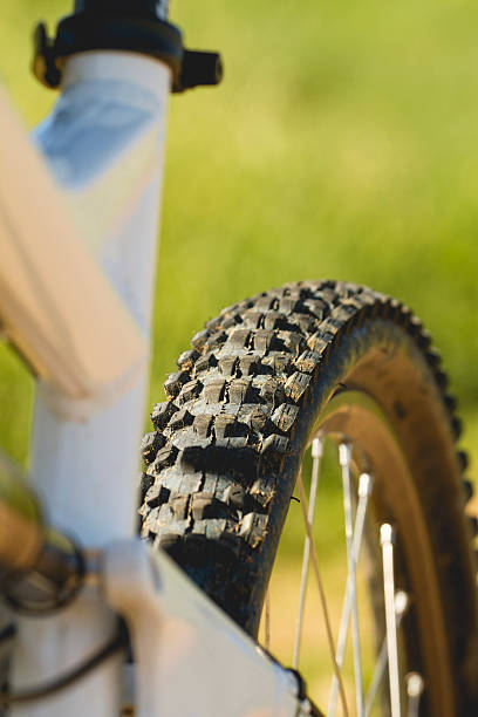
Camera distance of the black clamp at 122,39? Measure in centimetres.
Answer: 50.0 centimetres
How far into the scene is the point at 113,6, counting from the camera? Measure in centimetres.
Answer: 50.5 centimetres
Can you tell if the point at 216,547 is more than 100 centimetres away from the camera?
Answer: No
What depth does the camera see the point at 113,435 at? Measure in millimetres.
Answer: 483 millimetres
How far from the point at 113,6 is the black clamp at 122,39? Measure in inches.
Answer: 0.5 inches
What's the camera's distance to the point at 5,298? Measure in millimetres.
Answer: 456 millimetres
